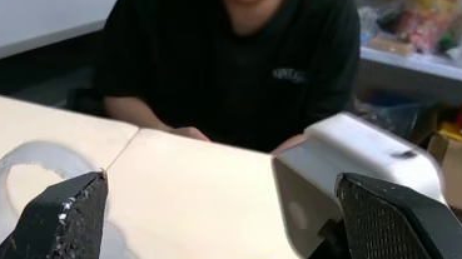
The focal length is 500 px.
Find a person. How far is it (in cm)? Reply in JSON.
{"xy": [266, 13], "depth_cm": 83.5}
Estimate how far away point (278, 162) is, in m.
0.158
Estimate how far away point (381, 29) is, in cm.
157.7
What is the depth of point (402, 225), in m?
0.078
